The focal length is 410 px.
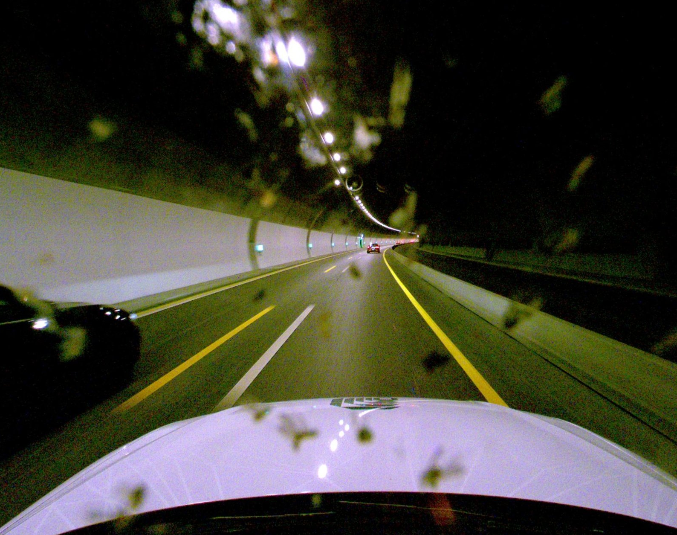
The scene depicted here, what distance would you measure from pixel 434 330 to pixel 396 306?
283 cm

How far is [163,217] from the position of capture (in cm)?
1435

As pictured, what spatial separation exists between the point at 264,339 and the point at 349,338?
1.35 metres

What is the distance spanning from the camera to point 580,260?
18.3 metres

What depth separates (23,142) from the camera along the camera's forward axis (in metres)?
8.09

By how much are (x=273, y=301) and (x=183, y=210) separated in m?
6.90

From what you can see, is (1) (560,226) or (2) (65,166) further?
(1) (560,226)

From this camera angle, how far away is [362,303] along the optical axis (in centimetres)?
1036

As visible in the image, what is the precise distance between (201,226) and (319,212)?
27.0m

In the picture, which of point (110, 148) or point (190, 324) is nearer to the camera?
point (190, 324)

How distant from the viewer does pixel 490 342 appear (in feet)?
20.3

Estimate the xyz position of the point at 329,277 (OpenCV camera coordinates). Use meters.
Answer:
(-0.38, 0.42, 18.48)

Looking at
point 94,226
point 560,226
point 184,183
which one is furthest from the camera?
point 560,226

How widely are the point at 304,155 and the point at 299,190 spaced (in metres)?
6.54

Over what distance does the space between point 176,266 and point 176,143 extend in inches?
180

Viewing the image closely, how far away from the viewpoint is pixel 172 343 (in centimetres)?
665

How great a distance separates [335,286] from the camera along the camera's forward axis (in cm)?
1443

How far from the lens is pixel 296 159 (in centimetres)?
2350

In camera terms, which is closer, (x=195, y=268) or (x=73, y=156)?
(x=73, y=156)

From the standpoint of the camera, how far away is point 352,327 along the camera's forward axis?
7505 mm

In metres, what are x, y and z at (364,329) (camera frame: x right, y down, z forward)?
(0.47, 1.06, 7.28)

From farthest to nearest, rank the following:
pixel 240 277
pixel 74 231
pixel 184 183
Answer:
pixel 240 277
pixel 184 183
pixel 74 231

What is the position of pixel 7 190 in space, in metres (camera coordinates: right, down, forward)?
(-6.35, -1.47, 8.18)
